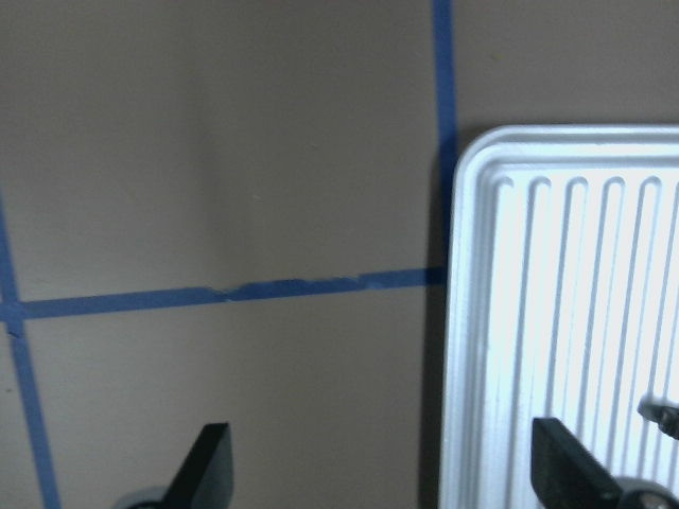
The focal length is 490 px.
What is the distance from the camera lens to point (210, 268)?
10.24 inches

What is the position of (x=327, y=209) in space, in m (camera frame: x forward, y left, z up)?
(0.256, 0.010, 0.022)

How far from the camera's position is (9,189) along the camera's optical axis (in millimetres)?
249

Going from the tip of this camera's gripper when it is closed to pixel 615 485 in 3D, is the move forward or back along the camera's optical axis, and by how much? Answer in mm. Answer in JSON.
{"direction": "back", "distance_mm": 49}

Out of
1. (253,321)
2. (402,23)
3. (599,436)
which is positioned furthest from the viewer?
(599,436)

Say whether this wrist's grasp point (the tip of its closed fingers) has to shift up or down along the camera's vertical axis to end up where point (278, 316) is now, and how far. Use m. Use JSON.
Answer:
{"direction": "up", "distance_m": 0.024}

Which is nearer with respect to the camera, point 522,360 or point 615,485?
point 615,485

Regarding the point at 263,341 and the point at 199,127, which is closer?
the point at 199,127

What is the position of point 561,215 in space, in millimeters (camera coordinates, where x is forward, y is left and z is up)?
(263, -116, 19)

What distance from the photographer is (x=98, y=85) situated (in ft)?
0.790

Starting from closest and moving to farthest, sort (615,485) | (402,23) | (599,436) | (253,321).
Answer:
(615,485)
(402,23)
(253,321)
(599,436)

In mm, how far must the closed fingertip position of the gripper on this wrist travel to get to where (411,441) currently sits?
135

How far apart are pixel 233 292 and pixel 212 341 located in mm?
31

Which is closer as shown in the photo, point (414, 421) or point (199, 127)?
point (199, 127)

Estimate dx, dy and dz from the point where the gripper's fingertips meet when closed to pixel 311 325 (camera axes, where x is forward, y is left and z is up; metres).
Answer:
(0.108, 0.030, 0.020)

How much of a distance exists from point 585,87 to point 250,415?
25.2cm

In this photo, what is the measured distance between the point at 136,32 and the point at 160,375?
178 mm

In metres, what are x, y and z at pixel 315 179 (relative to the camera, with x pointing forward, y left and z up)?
(0.253, 0.016, 0.037)

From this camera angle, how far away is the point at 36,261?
256 mm

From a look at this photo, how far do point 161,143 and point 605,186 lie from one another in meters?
0.232

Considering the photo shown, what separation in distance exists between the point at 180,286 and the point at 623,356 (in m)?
0.250

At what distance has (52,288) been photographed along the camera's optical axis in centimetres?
25.9

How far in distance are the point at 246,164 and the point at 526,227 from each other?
0.152m

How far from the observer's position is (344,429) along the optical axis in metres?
0.280

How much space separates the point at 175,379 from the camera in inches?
10.67

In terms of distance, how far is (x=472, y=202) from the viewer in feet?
0.844

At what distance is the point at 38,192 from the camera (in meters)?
0.250
